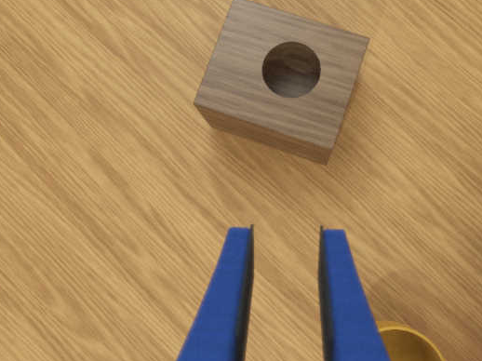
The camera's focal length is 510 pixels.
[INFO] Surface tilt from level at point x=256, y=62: 0°
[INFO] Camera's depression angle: 81°
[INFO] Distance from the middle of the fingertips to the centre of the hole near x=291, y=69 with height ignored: 10.3cm
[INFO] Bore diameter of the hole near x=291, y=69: 3.5cm
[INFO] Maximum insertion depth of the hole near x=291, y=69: 3.0cm
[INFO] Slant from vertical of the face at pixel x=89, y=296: 90°
